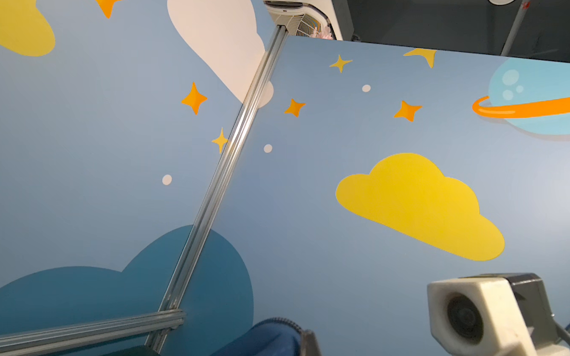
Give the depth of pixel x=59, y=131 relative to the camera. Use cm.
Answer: 45.8
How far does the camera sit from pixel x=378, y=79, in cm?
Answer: 65.0
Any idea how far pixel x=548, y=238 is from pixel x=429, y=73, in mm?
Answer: 365
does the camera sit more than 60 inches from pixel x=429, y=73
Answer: Nope.
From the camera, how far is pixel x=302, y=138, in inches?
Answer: 27.3
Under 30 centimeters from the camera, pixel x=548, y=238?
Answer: Nope.
